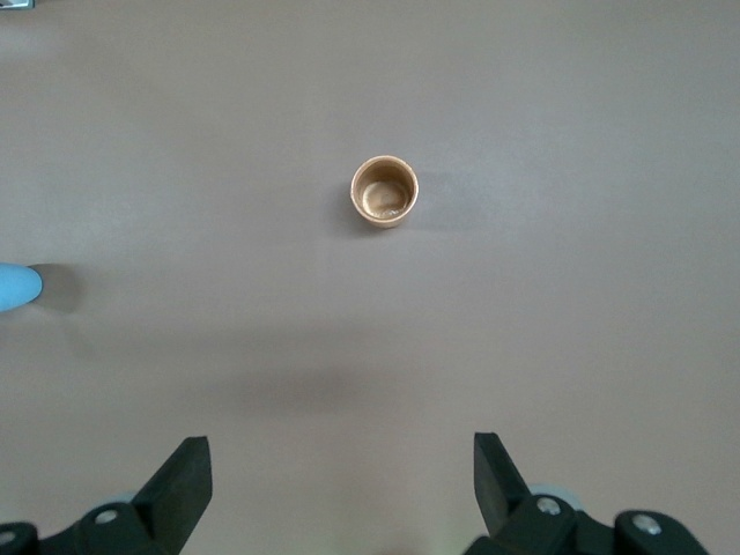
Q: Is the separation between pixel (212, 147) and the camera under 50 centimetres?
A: No
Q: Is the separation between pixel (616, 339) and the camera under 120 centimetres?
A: Yes
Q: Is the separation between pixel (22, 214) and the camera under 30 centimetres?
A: No
